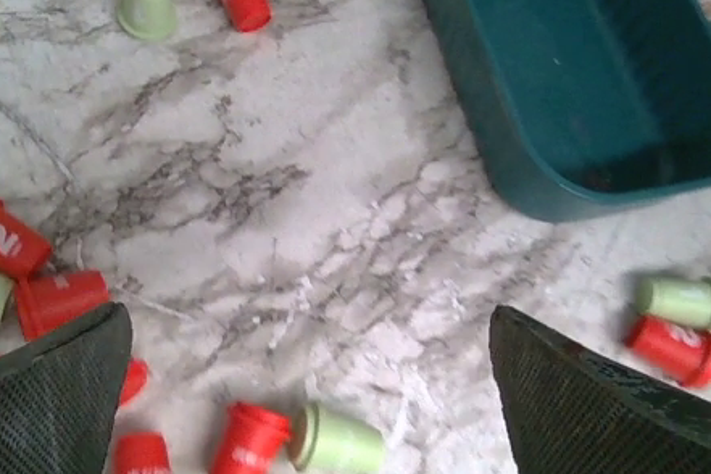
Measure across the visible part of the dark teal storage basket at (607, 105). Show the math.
Physical size: about 16.7 cm
Edge pixels: (465, 112), (695, 2)
Size in the image = sqrt((695 - 465)^2 + (112 - 2)^2) = 255 px
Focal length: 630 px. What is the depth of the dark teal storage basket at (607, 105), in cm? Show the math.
Distance from the camera = focal length * physical size / size in the image = 630 * 16.7 / 255 = 41.3 cm
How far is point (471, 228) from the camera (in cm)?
39.7
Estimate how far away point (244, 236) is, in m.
0.370
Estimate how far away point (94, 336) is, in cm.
12.6
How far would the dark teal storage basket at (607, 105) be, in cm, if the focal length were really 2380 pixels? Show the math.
Distance from the camera = focal length * physical size / size in the image = 2380 * 16.7 / 255 = 155.9 cm
